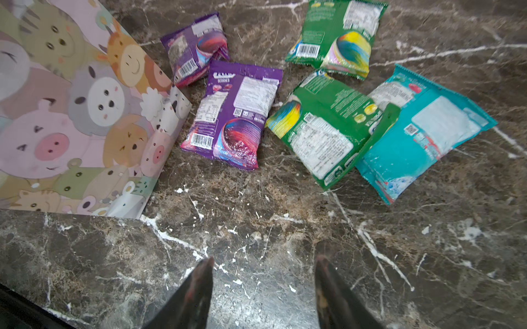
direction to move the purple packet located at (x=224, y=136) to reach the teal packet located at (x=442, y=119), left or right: right
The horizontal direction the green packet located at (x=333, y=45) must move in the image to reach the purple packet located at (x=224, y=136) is left.
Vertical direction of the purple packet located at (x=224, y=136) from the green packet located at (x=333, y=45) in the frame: down
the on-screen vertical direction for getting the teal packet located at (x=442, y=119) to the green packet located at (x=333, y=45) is up
